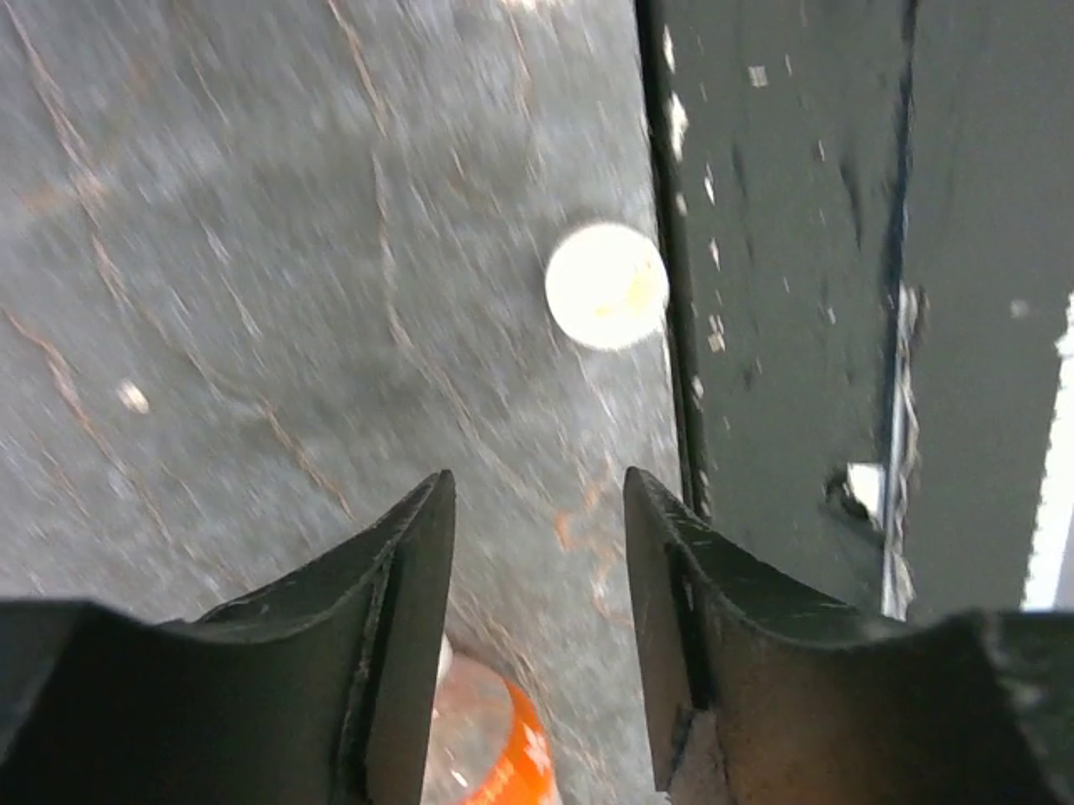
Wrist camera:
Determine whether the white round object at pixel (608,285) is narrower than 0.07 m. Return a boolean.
true
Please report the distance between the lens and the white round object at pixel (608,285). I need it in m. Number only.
0.180
